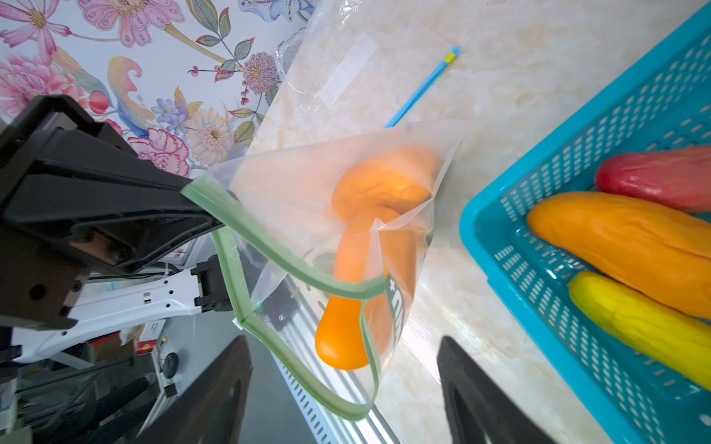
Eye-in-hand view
- Estimate the gripper-frame move that brings the fingertips to the teal basket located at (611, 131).
- right: 24 cm; up: 5 cm; forward: 17 cm
- Give the distance from the end effector fingertips to the large smooth orange mango located at (638, 239).
- ~26 cm
